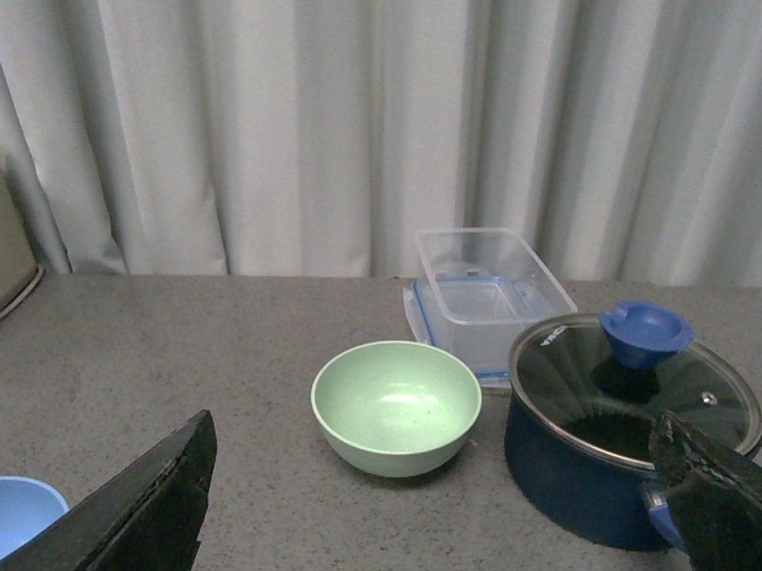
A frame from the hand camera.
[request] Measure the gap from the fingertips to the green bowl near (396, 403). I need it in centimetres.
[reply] 38.3 cm
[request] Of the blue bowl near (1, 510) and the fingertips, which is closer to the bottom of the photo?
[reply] the blue bowl near (1, 510)
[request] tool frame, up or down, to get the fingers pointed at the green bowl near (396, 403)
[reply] down
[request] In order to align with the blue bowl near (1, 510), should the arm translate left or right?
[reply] left
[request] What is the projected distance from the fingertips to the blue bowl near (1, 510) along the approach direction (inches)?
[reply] 6.3 in
